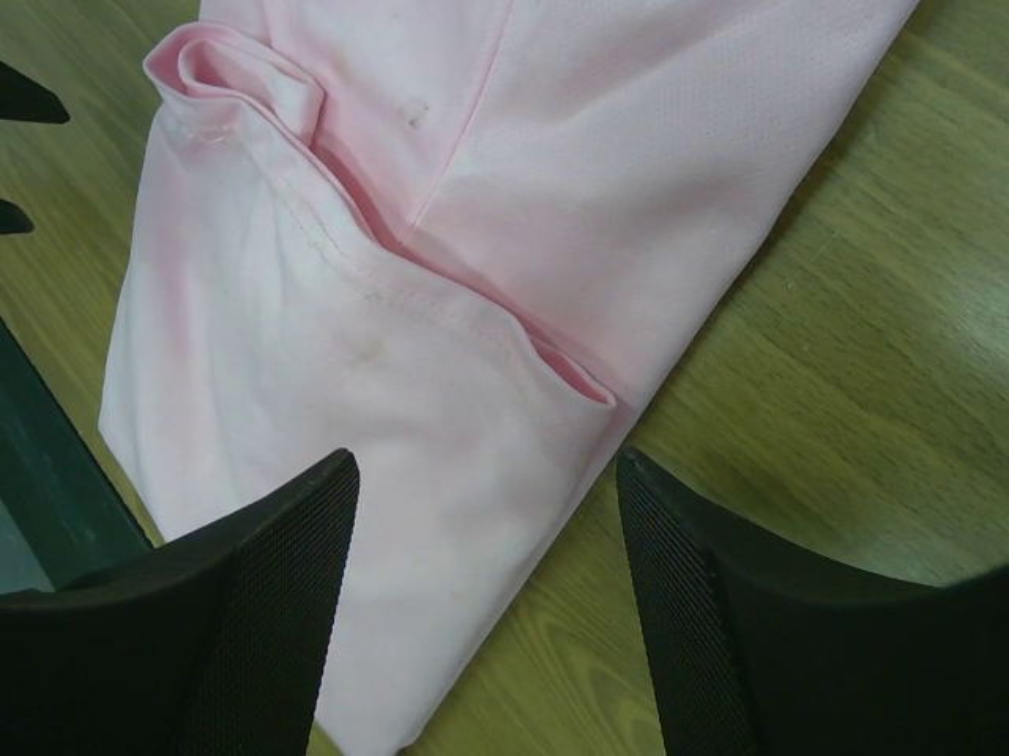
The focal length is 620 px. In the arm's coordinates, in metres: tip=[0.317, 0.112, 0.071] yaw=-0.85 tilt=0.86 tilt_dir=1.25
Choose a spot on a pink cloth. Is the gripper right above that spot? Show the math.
Pink cloth: pixel (439, 232)
Where the gripper would land: (553, 430)
Error right in the picture: about -0.039 m
Error up in the picture: about 0.058 m
Picture right, in the arm's axes = (cos(yaw), sin(yaw)) = (cos(-0.85), sin(-0.85)) = (0.660, -0.751)
Picture up, in the arm's axes = (-sin(yaw), cos(yaw)) = (0.751, 0.660)
Move = error right * picture right + error up * picture up = -0.039 * (0.660, -0.751) + 0.058 * (0.751, 0.660) = (0.018, 0.068) m
Goal = tip + move = (0.317, 0.112) + (0.018, 0.068) = (0.335, 0.180) m
Distance to move = sqrt(0.018^2 + 0.068^2) = 0.070 m
Lined up (within 0.02 m)? 0.070 >= 0.02, so no
